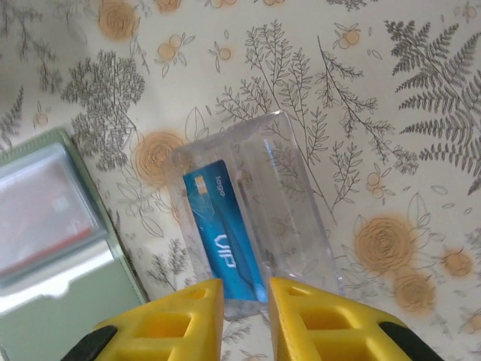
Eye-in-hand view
**Which is the more faraway one, the spot at (430, 40) or the blue credit card at pixel (222, 226)? Reply in plain English.**
Looks like the spot at (430, 40).

**Please tell me the depth of the red card at pixel (38, 218) as seen from the camera. Use centimetres. Reply in plain English.**
19.7 centimetres.

**How far is the spot at (83, 176) from the blue credit card at pixel (222, 226)? Use centimetres. Reply in plain English.**
They're about 11.0 centimetres apart.

**distance from camera to the spot at (83, 176)? Use centimetres. Reply in plain English.**
Roughly 20.8 centimetres from the viewpoint.

